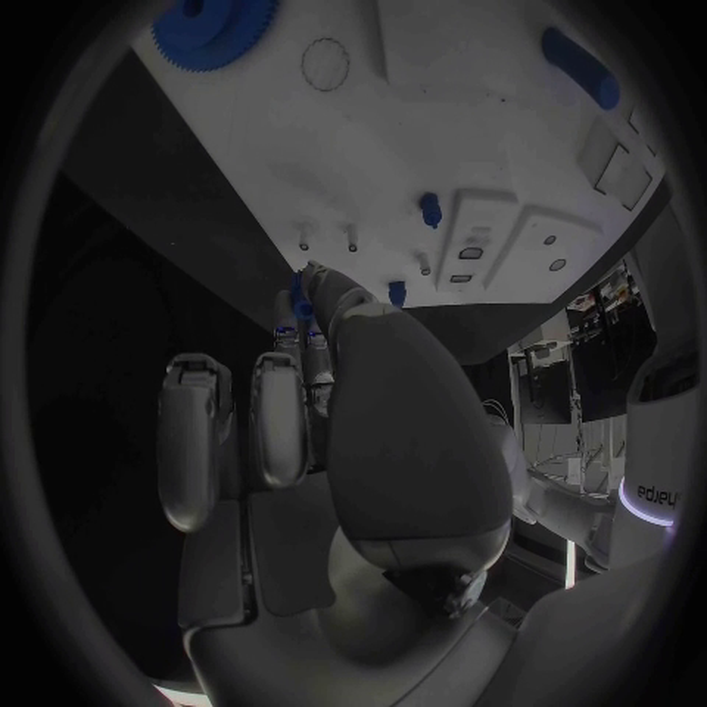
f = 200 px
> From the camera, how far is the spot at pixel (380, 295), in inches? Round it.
About 10 inches.
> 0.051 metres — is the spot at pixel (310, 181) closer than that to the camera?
No.
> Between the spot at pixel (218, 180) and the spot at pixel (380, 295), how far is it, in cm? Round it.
About 21 centimetres.
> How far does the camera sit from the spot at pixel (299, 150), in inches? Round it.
About 4 inches.
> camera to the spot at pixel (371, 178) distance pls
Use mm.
About 115 millimetres.
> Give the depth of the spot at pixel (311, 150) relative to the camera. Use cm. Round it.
About 10 centimetres.
